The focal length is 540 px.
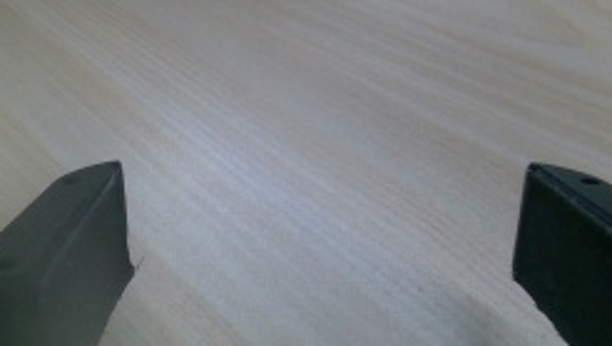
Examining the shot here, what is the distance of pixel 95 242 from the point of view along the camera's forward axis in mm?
83

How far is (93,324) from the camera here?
0.081 m

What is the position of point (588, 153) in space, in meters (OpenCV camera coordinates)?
(0.076, -0.006, 0.151)

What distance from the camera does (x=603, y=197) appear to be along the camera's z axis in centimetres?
8.6

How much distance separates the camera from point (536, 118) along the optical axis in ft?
0.521

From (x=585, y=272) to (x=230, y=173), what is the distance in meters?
0.102

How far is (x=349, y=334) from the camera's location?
13.4 cm

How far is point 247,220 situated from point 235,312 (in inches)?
1.03

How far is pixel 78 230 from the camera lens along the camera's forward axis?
2.98 inches

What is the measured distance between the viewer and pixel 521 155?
0.153 meters

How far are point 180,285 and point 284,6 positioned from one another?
106 mm

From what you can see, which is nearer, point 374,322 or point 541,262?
point 541,262

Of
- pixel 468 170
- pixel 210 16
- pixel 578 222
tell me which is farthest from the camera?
pixel 210 16

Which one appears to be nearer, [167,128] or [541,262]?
[541,262]

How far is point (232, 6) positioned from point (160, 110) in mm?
51

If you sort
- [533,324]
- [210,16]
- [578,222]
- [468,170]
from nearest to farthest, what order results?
[578,222] → [533,324] → [468,170] → [210,16]

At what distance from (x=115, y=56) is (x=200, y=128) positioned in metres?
0.050

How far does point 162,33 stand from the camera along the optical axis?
0.638 ft

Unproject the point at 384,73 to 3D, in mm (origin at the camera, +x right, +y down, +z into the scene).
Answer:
(25, -32, 173)

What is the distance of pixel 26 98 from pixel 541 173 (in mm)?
170

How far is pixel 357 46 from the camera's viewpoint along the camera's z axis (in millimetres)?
180

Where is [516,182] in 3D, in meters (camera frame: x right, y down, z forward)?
(0.056, 0.003, 0.150)
